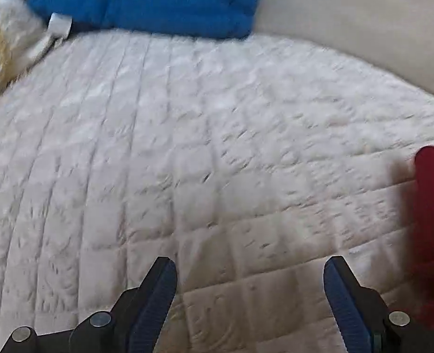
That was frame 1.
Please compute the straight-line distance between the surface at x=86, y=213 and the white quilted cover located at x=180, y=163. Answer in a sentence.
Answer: The 3D distance between the surface at x=86, y=213 and the white quilted cover located at x=180, y=163 comes to 2.8 inches.
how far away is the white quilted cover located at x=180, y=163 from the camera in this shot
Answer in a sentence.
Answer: The white quilted cover located at x=180, y=163 lies at roughly 7.7 inches from the camera.
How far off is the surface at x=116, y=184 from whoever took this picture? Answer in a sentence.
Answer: The surface at x=116, y=184 is at a depth of 7.3 inches.
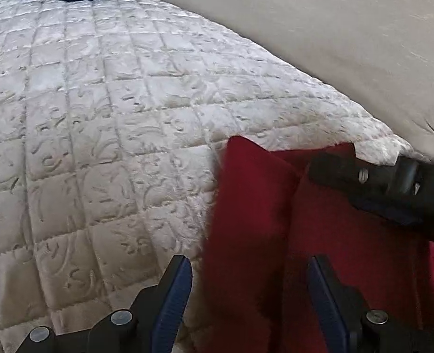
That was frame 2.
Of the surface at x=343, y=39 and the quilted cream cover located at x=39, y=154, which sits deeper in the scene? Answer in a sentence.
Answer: From the camera's viewpoint, the farther of the surface at x=343, y=39 and the quilted cream cover located at x=39, y=154 is the surface at x=343, y=39.
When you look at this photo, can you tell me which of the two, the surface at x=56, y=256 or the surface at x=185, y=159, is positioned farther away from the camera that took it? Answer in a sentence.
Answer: Out of the surface at x=56, y=256 and the surface at x=185, y=159, the one further from the camera is the surface at x=185, y=159.
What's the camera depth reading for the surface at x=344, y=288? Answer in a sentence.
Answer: From where the picture was taken, the surface at x=344, y=288 is about 3.3 inches away.
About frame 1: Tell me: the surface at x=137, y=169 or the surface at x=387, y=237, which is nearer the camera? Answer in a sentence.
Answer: In the comparison between the surface at x=137, y=169 and the surface at x=387, y=237, the closer to the camera is the surface at x=387, y=237.
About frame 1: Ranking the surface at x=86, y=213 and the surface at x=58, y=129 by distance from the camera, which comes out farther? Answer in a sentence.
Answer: Seen from the camera, of the surface at x=86, y=213 and the surface at x=58, y=129 the further one is the surface at x=58, y=129.
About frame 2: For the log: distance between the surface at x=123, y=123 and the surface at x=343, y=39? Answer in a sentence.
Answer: The real-world distance between the surface at x=123, y=123 and the surface at x=343, y=39 is approximately 10.7 inches.
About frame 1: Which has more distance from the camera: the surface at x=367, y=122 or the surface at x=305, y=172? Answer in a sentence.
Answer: Of the surface at x=305, y=172 and the surface at x=367, y=122, the one farther from the camera is the surface at x=367, y=122.
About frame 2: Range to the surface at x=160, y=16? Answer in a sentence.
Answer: The camera sees the surface at x=160, y=16 at a depth of 11.0 inches.
